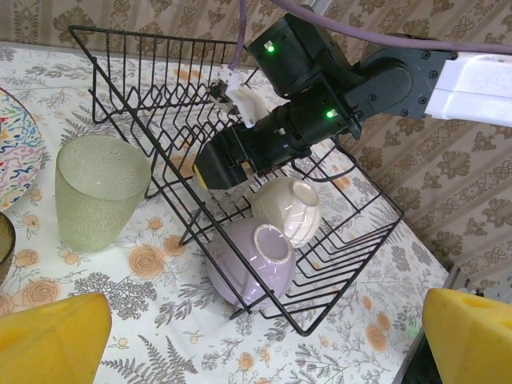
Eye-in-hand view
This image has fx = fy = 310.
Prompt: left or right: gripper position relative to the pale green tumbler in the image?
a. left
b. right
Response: b

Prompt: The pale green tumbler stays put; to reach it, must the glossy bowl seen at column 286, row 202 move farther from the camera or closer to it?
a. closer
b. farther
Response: a

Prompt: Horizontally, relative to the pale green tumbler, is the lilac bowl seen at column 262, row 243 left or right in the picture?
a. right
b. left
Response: a

